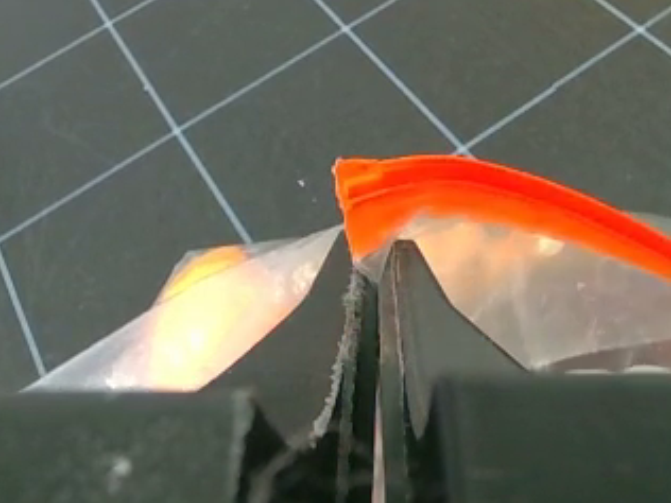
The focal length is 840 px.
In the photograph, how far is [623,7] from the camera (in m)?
0.397

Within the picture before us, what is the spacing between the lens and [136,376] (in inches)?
13.74

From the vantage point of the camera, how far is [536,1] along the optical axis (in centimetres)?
41.3

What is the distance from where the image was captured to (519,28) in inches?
16.02

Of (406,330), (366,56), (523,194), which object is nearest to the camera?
(406,330)

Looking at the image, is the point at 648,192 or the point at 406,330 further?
the point at 648,192

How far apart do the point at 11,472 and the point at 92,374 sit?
0.342 m

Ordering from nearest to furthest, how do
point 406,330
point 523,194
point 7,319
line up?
point 406,330 → point 523,194 → point 7,319

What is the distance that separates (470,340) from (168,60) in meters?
0.395

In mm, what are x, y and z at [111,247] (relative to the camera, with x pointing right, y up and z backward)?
(-104, 3, -401)

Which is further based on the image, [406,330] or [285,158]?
[285,158]

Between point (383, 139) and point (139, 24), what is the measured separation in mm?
182

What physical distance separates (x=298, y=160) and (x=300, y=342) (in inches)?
12.04

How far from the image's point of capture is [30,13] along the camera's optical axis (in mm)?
513

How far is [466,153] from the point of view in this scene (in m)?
0.376

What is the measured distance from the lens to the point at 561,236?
0.628 feet

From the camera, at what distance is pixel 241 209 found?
393 millimetres

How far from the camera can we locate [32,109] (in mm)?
466

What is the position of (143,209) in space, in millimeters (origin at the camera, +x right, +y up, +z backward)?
(-92, 21, -408)

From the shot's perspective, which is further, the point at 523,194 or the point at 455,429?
the point at 523,194

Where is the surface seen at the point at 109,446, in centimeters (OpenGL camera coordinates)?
(-0.9, -0.8, -3.4)

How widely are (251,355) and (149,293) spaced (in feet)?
0.969
